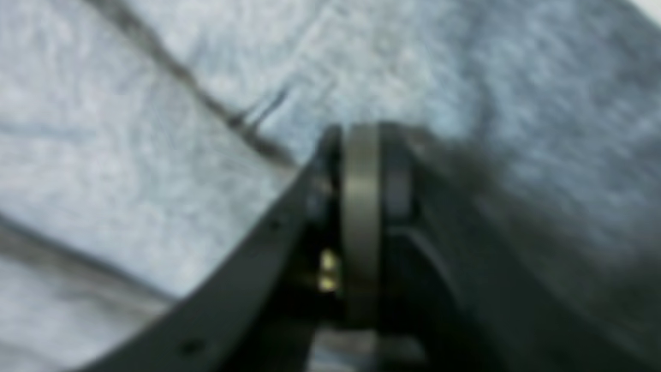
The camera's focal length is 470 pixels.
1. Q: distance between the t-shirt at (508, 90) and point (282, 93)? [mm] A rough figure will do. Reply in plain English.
Close to 59mm.
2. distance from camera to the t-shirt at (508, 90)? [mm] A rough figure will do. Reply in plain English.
About 110mm.
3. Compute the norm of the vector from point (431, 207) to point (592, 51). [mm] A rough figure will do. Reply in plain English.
Just about 62mm.
